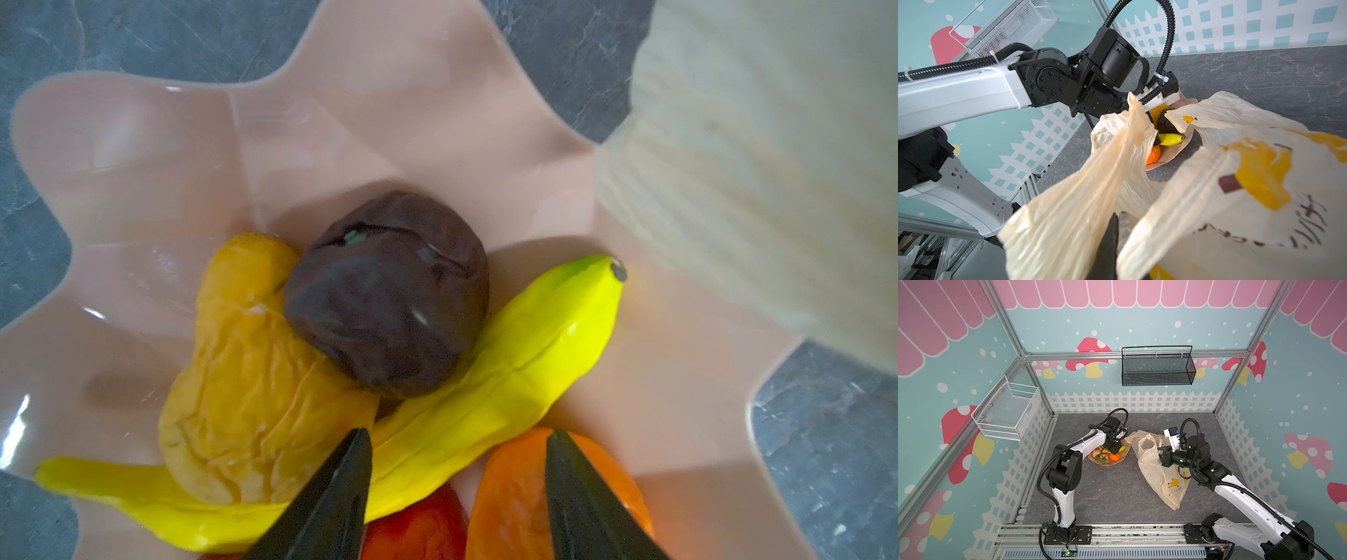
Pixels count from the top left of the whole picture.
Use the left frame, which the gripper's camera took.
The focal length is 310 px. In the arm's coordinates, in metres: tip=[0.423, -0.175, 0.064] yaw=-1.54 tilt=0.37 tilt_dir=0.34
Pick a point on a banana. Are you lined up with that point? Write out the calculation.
Banana: at (509, 349)
Where the gripper would land: (457, 424)
Error right in the picture ≈ 0.018 m
Error up in the picture ≈ 0.024 m
Picture right, in the arm's axes = (cos(yaw), sin(yaw)) = (cos(-1.54), sin(-1.54)) = (0.031, -1.000)
Picture up, in the arm's axes = (-sin(yaw), cos(yaw)) = (1.000, 0.031)
Move = error right × picture right + error up × picture up = 0.018 × (0.031, -1.000) + 0.024 × (1.000, 0.031) = (0.025, -0.017) m
Goal = tip + move = (0.423, -0.175) + (0.025, -0.017) = (0.448, -0.192) m
Distance to move = √(0.025² + (-0.017)²) = 0.030 m
Lined up (within 0.02 m)? 0.030 ≥ 0.02, so no
